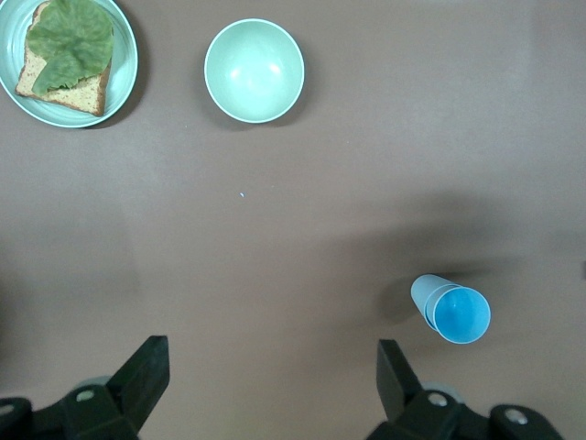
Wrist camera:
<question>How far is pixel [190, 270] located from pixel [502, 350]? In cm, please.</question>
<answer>55.9</answer>
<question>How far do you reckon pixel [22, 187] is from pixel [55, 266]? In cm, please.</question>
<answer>13.2</answer>
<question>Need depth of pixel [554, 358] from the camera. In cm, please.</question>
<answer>63.2</answer>
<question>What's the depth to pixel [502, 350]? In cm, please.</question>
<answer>62.4</answer>
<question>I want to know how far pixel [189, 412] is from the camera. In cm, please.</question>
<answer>61.9</answer>
